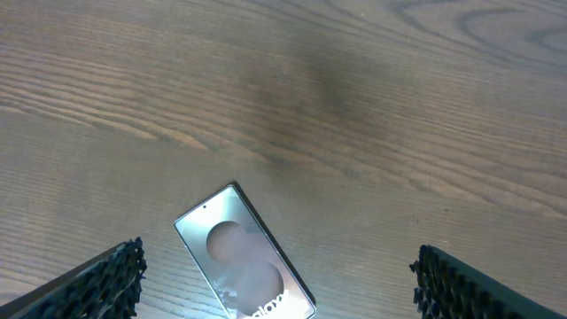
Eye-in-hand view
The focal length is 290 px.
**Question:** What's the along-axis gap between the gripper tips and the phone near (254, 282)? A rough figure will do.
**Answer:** 14cm.

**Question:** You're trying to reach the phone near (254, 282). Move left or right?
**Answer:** Left.

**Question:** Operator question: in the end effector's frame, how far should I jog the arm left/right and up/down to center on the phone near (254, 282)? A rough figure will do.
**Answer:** Left: 3cm / down: 18cm.

